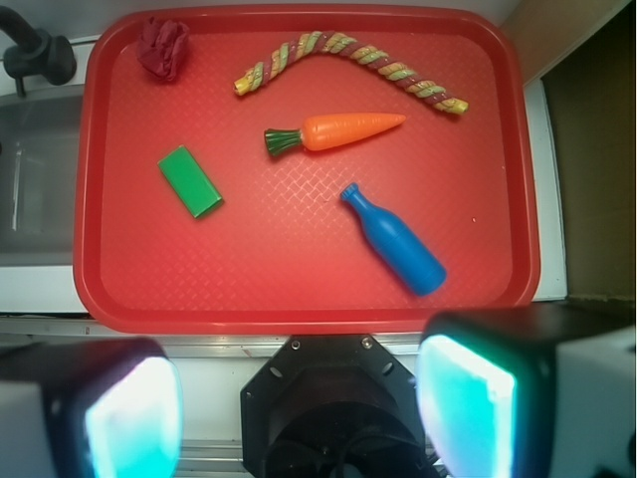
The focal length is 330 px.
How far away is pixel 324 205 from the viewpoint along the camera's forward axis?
301mm

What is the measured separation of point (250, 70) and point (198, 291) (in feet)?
0.686

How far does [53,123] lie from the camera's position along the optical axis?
1.042ft

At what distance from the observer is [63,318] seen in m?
0.306

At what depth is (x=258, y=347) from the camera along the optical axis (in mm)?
300

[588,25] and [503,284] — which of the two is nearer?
[588,25]

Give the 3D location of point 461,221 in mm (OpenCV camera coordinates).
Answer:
(147, -21, 300)

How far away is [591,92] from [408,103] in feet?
0.532

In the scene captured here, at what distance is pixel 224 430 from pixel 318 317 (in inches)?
5.52

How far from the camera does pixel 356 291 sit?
29.6 centimetres

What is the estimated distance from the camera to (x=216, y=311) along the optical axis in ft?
0.970

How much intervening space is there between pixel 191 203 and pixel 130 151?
83mm

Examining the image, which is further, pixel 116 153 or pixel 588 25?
pixel 116 153

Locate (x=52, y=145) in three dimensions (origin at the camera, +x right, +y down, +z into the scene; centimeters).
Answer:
(-25.5, -10.0, 31.6)

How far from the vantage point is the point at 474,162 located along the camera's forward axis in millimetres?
305

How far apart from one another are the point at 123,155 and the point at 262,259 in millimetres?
166

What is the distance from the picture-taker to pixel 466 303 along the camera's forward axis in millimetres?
294

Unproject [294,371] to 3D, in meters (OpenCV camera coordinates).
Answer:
(-0.007, 0.111, 0.282)

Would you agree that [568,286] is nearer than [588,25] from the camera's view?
No

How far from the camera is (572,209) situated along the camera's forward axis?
30.1cm

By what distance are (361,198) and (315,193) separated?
0.043 meters
